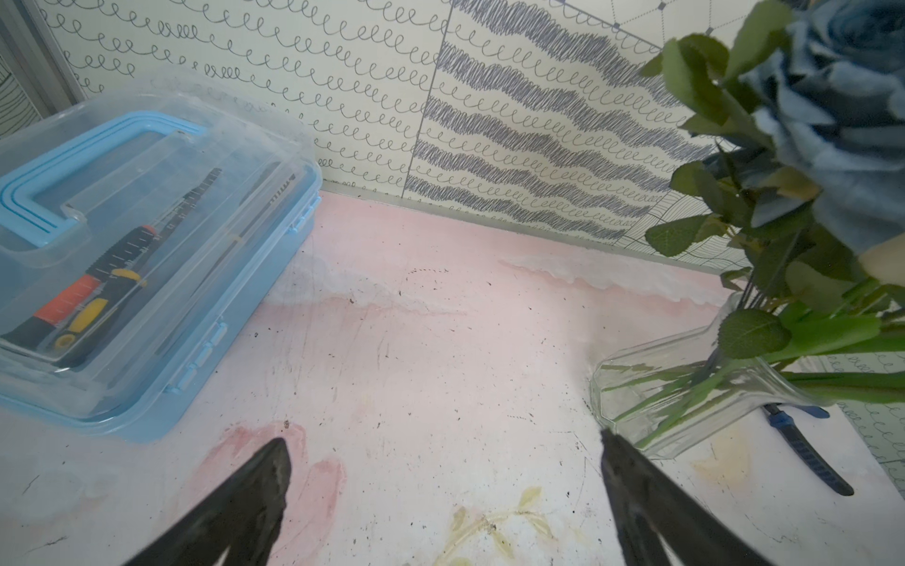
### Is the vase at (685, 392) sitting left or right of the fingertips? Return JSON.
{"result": "right"}

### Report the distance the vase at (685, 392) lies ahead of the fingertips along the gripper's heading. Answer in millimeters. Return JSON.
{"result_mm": 158}

